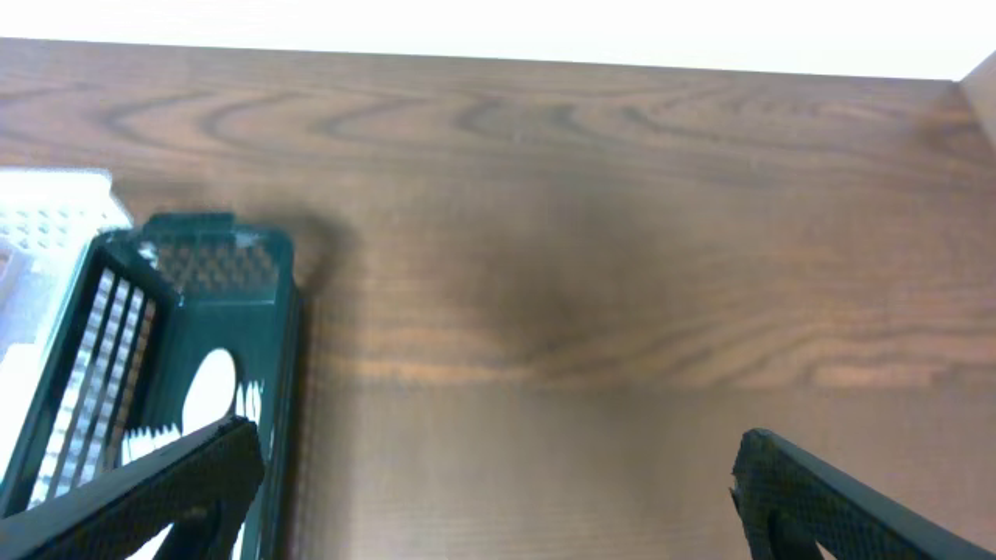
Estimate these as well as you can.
fingertip plane to the dark basket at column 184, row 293 ... 0.262 metres.
lateral gap from the fingertips to the dark basket ... 0.232 metres to the left.
